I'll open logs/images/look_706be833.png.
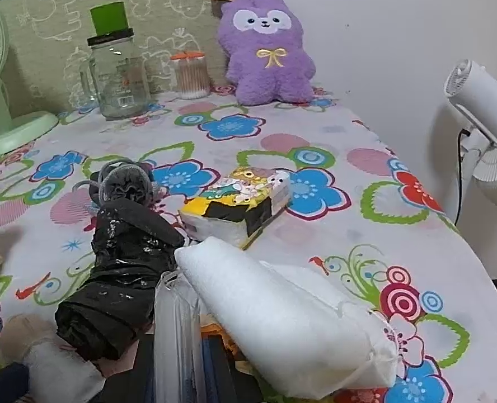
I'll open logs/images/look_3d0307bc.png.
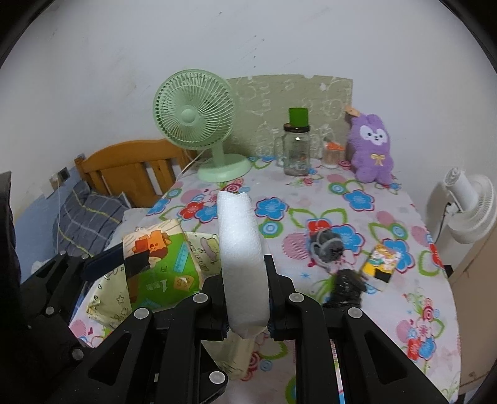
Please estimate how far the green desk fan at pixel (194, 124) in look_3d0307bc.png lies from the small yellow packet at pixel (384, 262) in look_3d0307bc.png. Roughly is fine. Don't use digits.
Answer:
four hundred seventy-two millimetres
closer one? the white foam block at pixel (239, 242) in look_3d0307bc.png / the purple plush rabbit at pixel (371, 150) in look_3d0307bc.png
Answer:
the white foam block
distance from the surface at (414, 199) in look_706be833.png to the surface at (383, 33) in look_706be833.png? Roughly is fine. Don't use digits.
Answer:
four hundred seventy-eight millimetres
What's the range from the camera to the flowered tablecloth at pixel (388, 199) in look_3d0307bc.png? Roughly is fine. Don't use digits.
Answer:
three hundred ninety-six millimetres
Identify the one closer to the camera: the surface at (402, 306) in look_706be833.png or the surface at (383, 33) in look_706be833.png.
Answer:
the surface at (402, 306) in look_706be833.png
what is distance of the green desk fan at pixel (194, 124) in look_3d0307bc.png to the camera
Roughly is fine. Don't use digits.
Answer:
four hundred one millimetres
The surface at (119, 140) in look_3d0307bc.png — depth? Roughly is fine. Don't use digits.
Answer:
seven hundred thirty-six millimetres
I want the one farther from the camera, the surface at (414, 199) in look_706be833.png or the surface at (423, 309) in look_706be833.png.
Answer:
the surface at (414, 199) in look_706be833.png
